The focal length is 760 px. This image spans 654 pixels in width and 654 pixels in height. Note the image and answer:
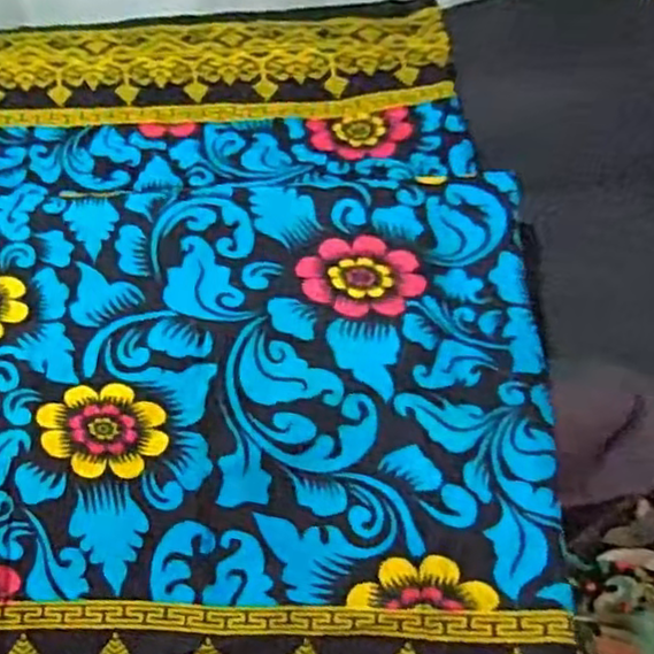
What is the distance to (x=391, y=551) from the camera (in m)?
0.48

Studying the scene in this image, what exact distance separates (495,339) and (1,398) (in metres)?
0.34

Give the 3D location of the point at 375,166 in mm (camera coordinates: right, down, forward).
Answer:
(33, -130, 709)

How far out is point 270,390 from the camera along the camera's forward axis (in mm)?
530

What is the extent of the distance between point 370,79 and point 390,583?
1.574 ft

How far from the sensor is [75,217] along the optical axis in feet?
1.90

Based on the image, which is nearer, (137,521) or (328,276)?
(137,521)

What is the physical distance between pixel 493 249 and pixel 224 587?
30.7 cm

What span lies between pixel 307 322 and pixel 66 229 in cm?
19.9

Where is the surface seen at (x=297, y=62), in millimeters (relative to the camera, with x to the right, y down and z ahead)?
(-37, -237, 771)

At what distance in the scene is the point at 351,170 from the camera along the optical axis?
0.71 m

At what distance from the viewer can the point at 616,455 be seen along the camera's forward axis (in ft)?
2.03

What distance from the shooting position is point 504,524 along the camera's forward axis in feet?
1.61

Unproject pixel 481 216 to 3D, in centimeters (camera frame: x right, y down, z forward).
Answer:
(10.5, -7.3, 61.0)

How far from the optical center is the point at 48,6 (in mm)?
937

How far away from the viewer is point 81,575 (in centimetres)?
47.6

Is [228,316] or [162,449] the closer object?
[162,449]

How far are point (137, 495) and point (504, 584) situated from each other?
0.790 ft

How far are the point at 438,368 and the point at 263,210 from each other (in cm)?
18.1

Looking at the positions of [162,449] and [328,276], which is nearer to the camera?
[162,449]

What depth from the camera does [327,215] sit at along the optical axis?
0.60 metres
